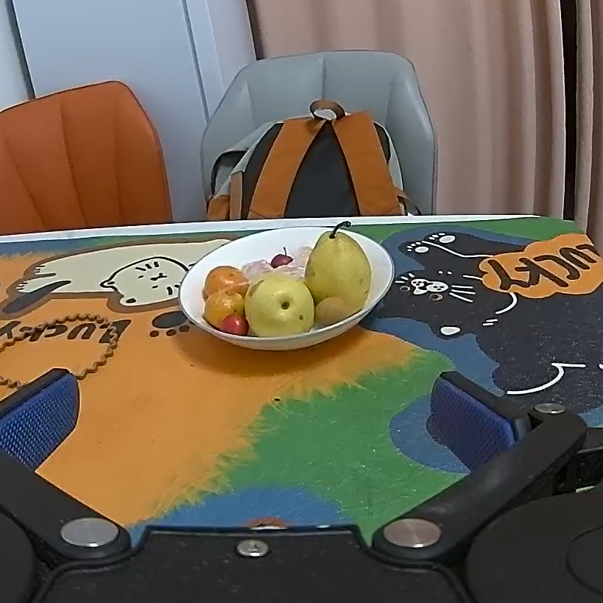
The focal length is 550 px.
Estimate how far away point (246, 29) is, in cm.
158.7
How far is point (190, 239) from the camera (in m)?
0.736
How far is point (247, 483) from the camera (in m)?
0.355
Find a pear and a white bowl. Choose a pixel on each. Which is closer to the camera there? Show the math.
Pear: at (336, 269), depth ≈ 46.6 cm
White bowl: at (246, 249), depth ≈ 60.4 cm
Compare the depths: 46.6 < 60.4
Answer: pear
